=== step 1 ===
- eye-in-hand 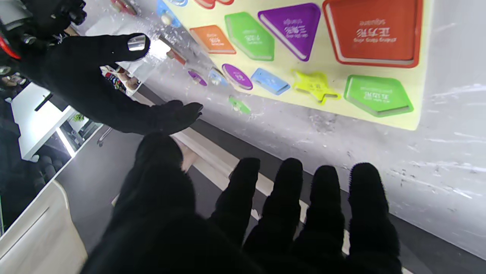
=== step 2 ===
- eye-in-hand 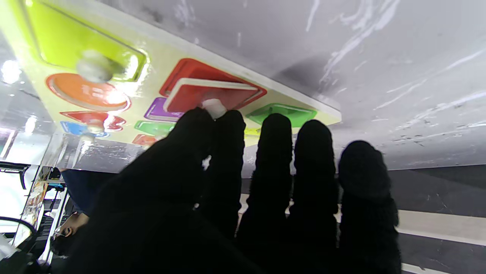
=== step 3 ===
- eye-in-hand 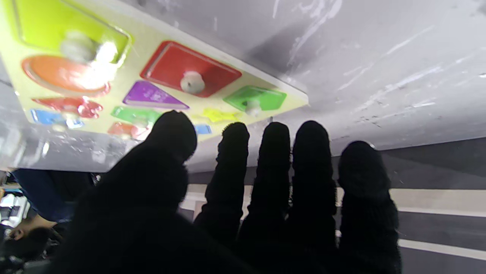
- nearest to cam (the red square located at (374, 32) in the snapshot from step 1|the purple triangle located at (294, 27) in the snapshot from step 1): The red square
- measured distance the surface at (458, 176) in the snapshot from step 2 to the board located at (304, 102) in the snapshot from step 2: 37.3 cm
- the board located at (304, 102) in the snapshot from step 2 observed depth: 12.7 cm
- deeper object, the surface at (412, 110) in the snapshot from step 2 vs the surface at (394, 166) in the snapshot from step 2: The surface at (394, 166) in the snapshot from step 2
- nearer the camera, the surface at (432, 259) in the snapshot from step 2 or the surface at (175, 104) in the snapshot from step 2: The surface at (175, 104) in the snapshot from step 2
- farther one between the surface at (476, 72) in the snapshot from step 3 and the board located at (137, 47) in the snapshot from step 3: The surface at (476, 72) in the snapshot from step 3
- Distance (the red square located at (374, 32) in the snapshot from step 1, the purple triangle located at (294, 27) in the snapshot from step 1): 5.3 cm
